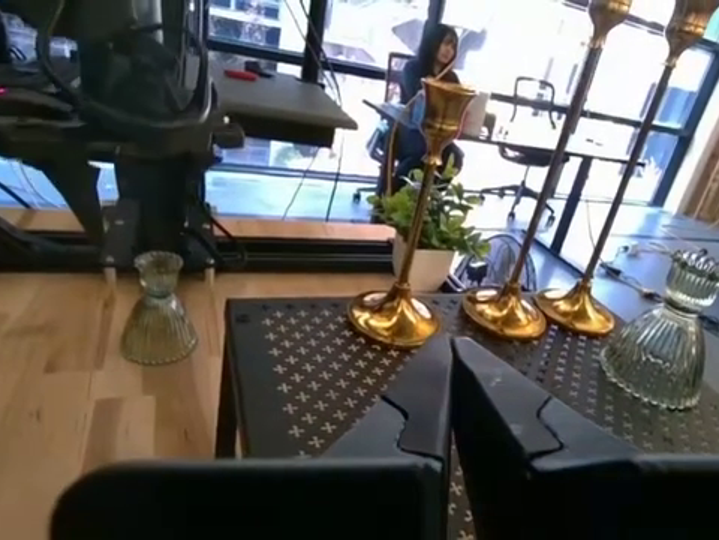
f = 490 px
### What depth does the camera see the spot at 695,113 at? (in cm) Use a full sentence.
The spot at 695,113 lies at roughly 426.7 centimetres from the camera.

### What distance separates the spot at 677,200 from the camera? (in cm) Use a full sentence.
The range from the camera to the spot at 677,200 is 453.5 centimetres.

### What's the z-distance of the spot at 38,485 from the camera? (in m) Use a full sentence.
From the viewpoint of this photo, the spot at 38,485 is 0.347 metres away.

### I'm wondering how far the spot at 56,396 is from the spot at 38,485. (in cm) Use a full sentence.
Between the spot at 38,485 and the spot at 56,396, the distance is 8.9 centimetres.

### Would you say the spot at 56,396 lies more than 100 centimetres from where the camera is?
No

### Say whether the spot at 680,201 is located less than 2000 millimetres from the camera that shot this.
No

